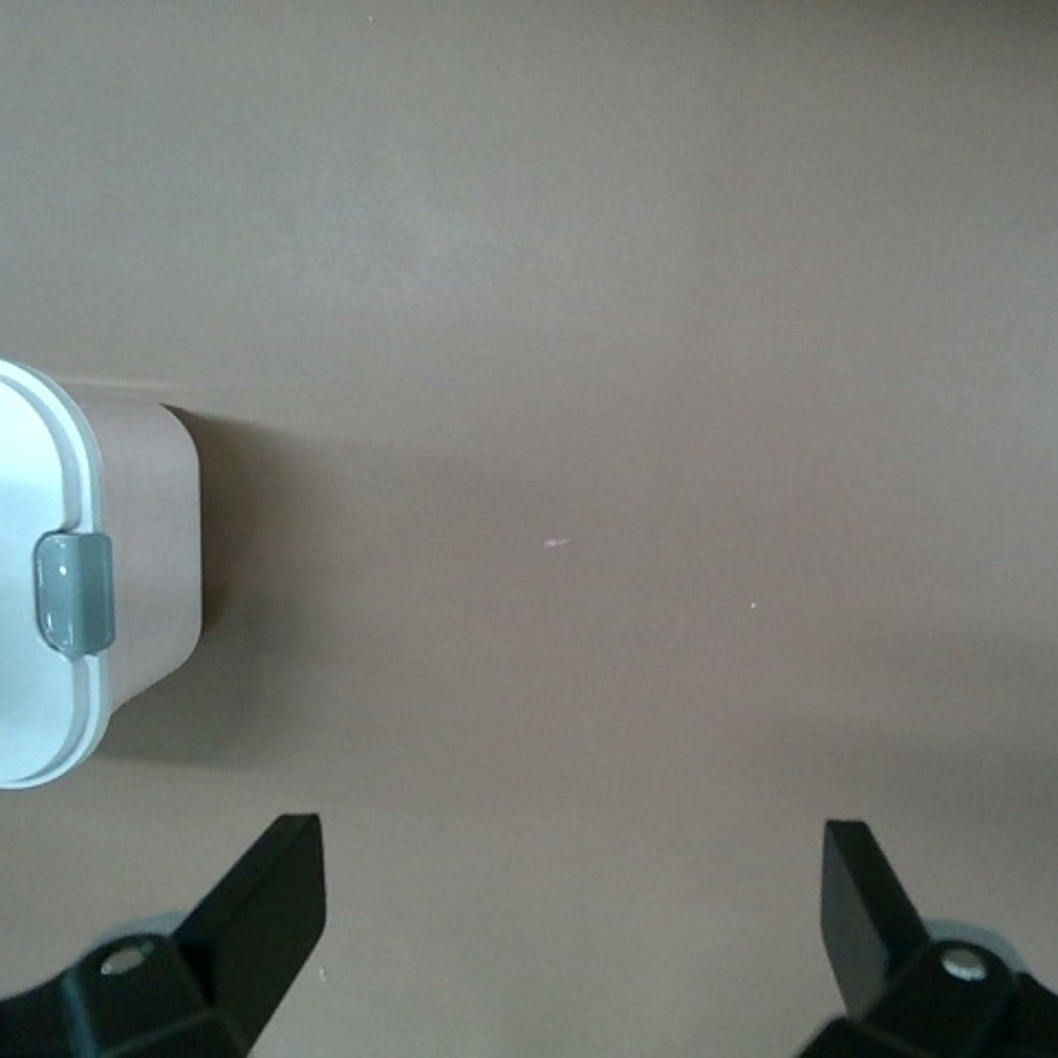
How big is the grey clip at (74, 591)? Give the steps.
Physical size: about 6.8 cm
Edge pixels: (71, 531), (78, 659)
Size in pixels = sqrt((78 - 71)^2 + (659 - 531)^2) = 128 px
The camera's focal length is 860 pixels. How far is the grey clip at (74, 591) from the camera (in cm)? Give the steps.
Depth = focal length * physical size / size in pixels = 860 * 6.8 / 128 = 45.7 cm
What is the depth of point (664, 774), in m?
0.59
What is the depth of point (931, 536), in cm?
55.1
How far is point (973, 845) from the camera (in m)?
0.58
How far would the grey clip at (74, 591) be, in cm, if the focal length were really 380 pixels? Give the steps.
Depth = focal length * physical size / size in pixels = 380 * 6.8 / 128 = 20.2 cm
